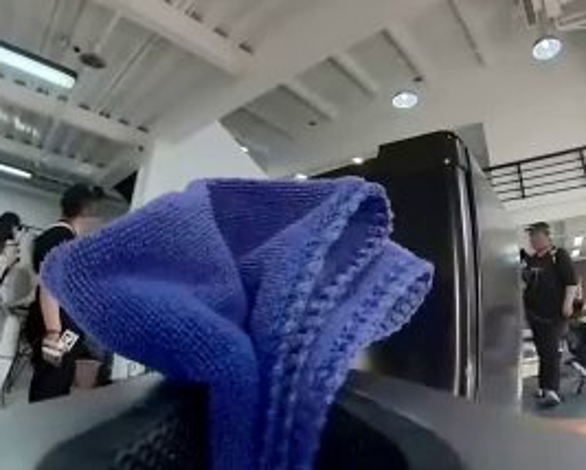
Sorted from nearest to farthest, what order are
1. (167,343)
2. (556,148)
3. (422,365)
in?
(167,343), (422,365), (556,148)

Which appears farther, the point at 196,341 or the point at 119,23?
the point at 119,23

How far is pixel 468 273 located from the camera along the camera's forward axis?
0.239 metres

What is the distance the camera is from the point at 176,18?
1.827 m

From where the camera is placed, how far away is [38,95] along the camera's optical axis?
8.700 feet

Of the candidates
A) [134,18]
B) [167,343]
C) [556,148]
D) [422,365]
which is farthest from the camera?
[556,148]

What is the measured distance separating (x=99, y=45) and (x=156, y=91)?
0.890 metres

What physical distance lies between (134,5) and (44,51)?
49.51 inches

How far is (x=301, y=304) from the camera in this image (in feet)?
0.246

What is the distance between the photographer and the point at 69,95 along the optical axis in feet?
8.990

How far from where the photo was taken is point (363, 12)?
164.1cm

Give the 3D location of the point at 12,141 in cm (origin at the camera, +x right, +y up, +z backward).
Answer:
(-393.1, 124.0, -357.8)

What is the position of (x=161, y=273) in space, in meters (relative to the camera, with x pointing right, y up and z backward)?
(-0.032, -0.010, -0.077)

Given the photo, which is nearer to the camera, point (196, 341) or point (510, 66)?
point (196, 341)

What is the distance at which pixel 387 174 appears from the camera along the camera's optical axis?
0.289 metres

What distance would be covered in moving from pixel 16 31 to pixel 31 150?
2474mm

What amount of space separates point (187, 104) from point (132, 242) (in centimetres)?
318.5

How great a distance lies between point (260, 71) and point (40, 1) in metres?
1.733

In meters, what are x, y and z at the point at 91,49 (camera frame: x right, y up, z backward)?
(-1.646, 1.509, -2.163)

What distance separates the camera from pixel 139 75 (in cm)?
253.4

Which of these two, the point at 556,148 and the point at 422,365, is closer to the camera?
the point at 422,365

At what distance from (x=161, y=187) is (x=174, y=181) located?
20.2 cm

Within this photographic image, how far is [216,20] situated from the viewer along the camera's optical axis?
6.495ft
